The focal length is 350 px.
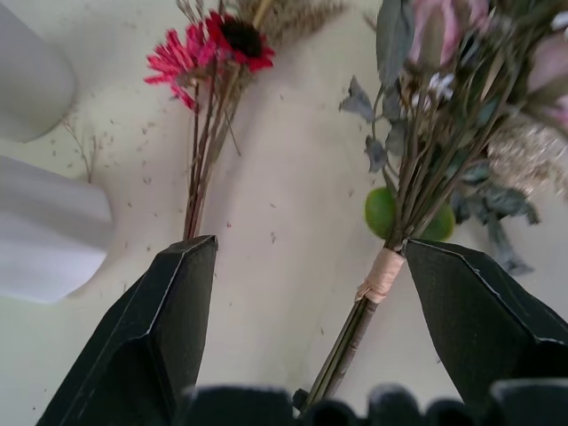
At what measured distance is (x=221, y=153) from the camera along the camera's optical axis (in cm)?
23.7

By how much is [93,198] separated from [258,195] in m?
0.10

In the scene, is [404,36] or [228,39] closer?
[404,36]

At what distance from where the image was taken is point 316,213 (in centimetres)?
21.6

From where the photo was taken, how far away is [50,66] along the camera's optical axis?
256 millimetres

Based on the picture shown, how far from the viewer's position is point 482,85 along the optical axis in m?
0.15

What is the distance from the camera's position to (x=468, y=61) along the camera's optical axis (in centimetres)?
15.6

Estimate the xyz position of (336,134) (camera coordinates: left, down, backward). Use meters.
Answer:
(-0.037, -0.051, -0.228)

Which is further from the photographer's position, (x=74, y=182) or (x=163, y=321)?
(x=74, y=182)

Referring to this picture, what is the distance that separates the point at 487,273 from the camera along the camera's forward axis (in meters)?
0.07

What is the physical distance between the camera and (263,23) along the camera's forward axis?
0.23 meters

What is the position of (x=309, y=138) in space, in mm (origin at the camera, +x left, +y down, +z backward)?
(-19, -49, -230)

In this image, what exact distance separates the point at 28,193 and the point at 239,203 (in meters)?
0.11

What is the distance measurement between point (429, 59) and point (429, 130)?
0.105 feet

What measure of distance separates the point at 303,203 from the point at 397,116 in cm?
7.6

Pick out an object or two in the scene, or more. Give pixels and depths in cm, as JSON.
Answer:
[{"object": "tan binding", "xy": [382, 273], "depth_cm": 16.5}]

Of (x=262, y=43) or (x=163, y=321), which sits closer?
(x=163, y=321)

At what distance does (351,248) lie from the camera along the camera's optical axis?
8.11 inches
